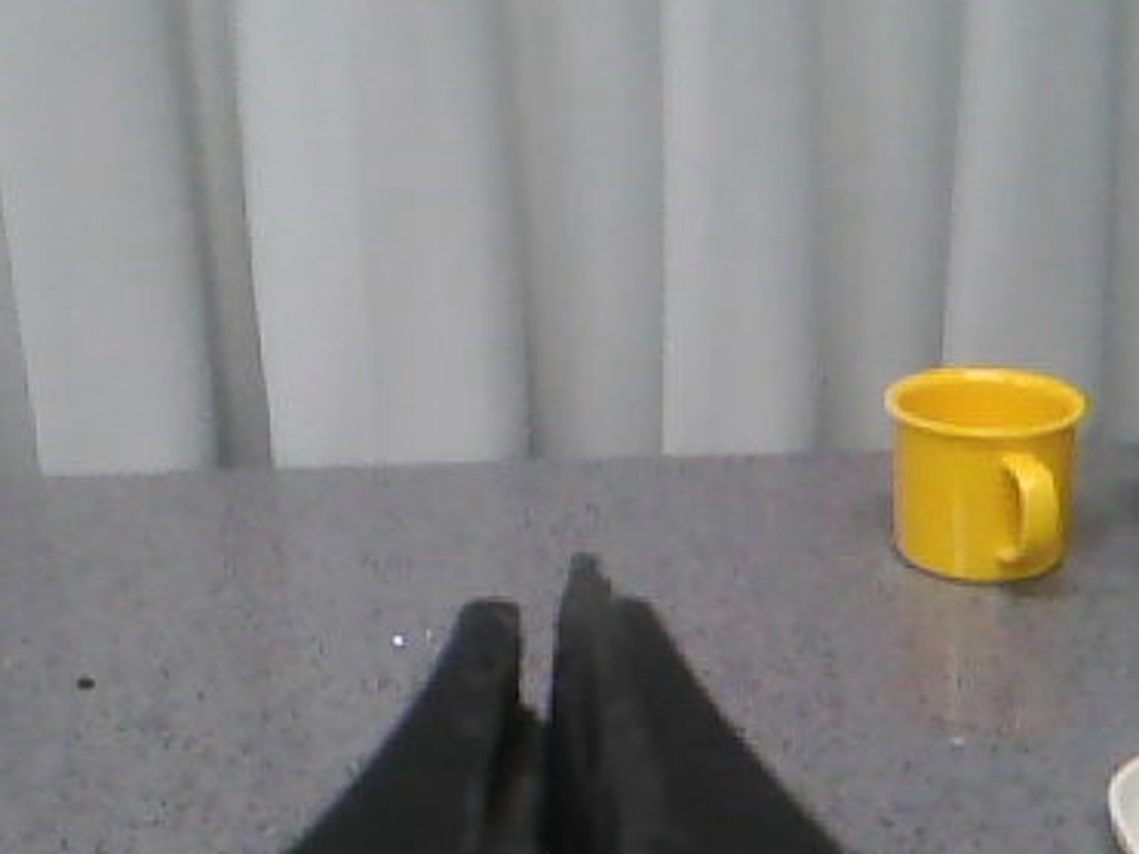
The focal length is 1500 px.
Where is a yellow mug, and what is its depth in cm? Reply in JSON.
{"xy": [980, 486], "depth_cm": 58.9}
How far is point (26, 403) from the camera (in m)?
0.774
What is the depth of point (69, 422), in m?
0.758
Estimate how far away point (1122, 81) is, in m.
0.703
